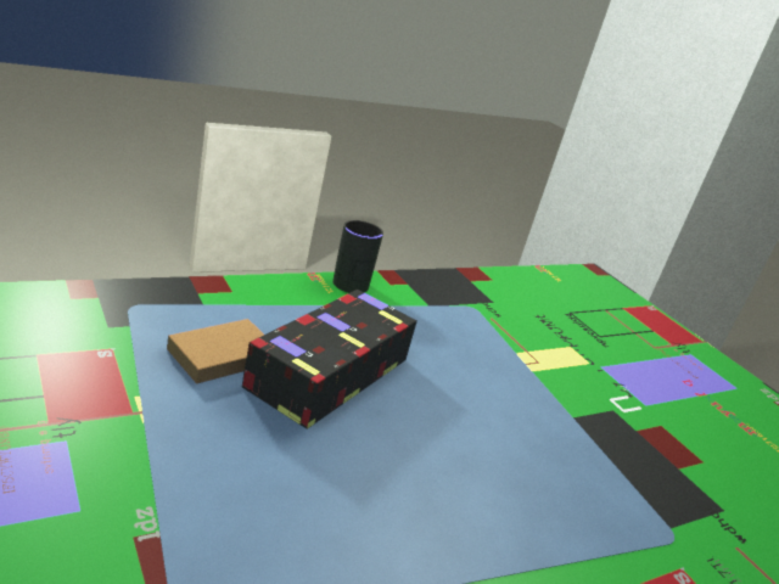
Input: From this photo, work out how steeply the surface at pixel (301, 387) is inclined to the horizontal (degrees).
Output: 90 degrees.
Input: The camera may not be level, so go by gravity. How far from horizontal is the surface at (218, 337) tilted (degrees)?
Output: 0 degrees.
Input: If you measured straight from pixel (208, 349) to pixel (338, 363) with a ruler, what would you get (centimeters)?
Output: 13.5 centimetres.
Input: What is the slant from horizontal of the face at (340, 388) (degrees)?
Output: 90 degrees.
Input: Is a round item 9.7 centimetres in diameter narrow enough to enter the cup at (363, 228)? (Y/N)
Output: N.
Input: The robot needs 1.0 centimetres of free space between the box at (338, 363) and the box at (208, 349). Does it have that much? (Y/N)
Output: N.
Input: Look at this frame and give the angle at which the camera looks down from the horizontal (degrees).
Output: 27 degrees.
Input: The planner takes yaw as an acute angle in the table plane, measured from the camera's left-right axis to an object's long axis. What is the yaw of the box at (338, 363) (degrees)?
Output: 57 degrees.
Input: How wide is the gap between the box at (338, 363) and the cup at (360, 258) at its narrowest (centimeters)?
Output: 8.9 centimetres.
